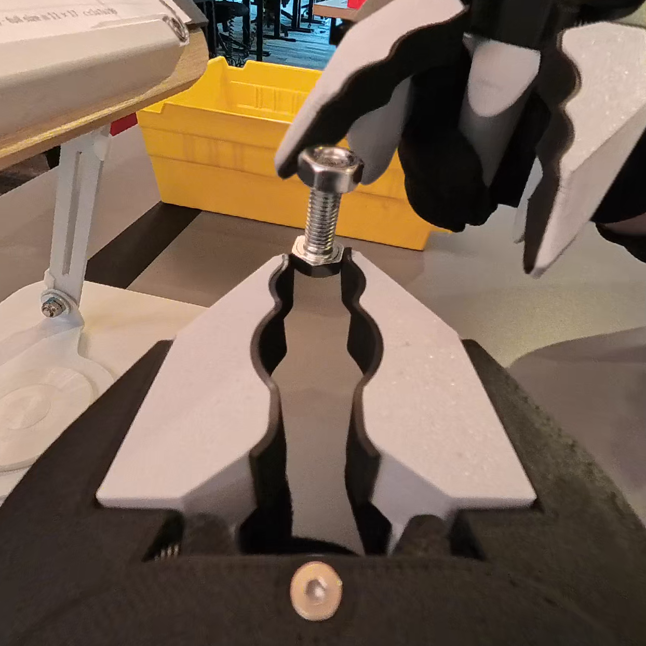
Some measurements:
Question: Which is further into the scene, pixel (614, 408) or pixel (632, 52)?
(1) pixel (614, 408) (2) pixel (632, 52)
Answer: (1)

Question: what's the real distance pixel (393, 579) to pixel (88, 206)
(1) 0.331 m (2) 0.227 m
Answer: (2)

Question: Work out whether pixel (155, 201) or pixel (88, 206) is the more distant one.
(1) pixel (88, 206) (2) pixel (155, 201)
Answer: (2)

Question: Tell me: pixel (363, 90) or pixel (542, 402), which is nearer the camera?
(1) pixel (542, 402) (2) pixel (363, 90)
Answer: (2)

Question: Pixel (393, 579): more than 0.07 m from the lens or not?
(1) Yes (2) No
Answer: (2)

Question: Length of the straight line joining pixel (155, 201) and pixel (632, 52)?
(1) 0.397 m (2) 0.838 m
Answer: (1)

